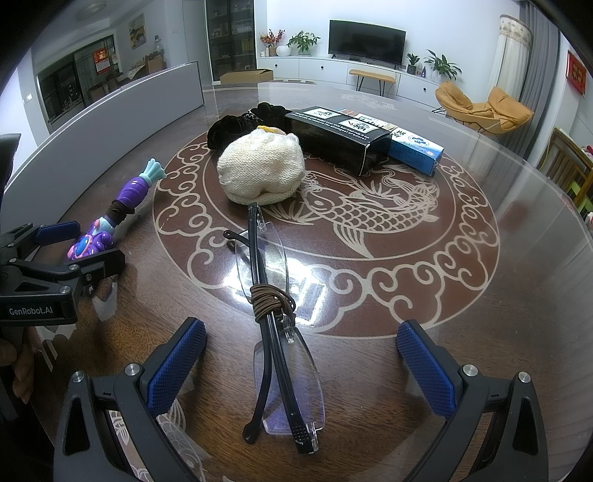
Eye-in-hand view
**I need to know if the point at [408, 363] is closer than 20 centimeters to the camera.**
yep

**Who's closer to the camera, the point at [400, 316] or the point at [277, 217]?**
The point at [400, 316] is nearer.

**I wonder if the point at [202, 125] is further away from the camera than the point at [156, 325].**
yep

